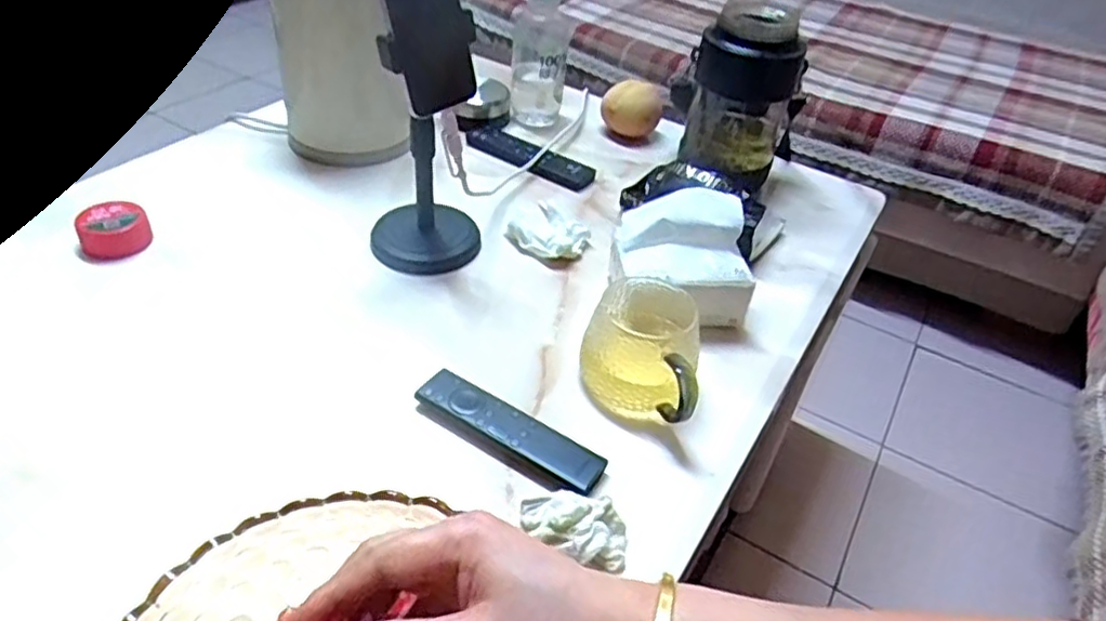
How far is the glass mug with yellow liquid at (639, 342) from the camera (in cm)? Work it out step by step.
Endpoints: (639, 277), (639, 420)
Physical size ~ 11.8 cm
Size in pixels = 420 - 277 = 143 px
Focal length ~ 730 px
Distance from the camera = focal length * physical size / size in pixels = 730 * 11.8 / 143 = 60.2 cm
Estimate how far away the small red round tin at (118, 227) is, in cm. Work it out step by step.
Endpoints: (75, 231), (152, 231)
Physical size ~ 7.5 cm
Size in pixels = 152 - 75 = 77 px
Distance from the camera = focal length * physical size / size in pixels = 730 * 7.5 / 77 = 71.1 cm
